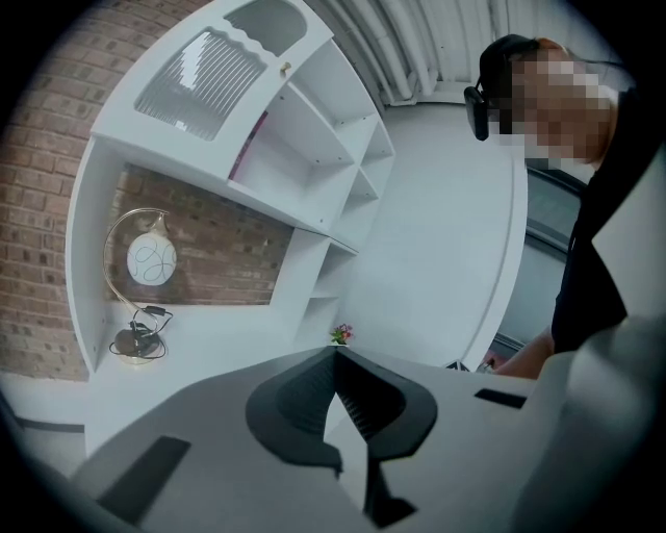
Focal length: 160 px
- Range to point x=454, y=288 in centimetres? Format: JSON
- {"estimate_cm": 72.2}
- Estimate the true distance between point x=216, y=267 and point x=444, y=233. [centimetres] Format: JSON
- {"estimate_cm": 118.2}
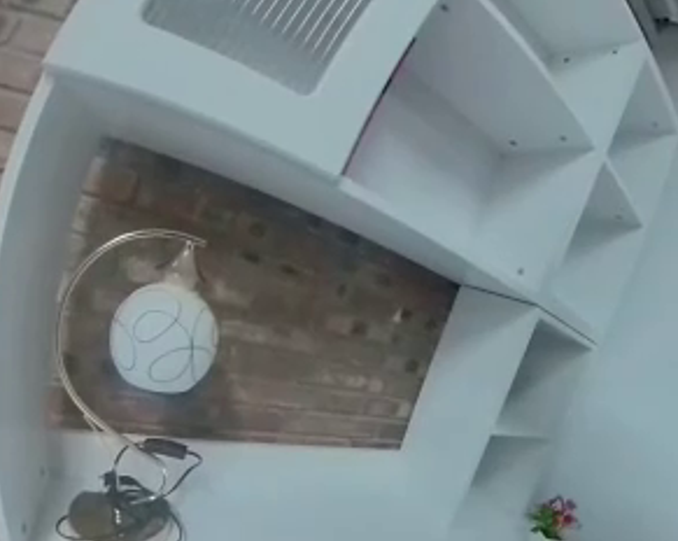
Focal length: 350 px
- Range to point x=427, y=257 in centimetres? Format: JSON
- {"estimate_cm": 64.0}
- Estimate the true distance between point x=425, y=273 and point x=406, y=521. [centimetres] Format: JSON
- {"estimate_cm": 57.0}
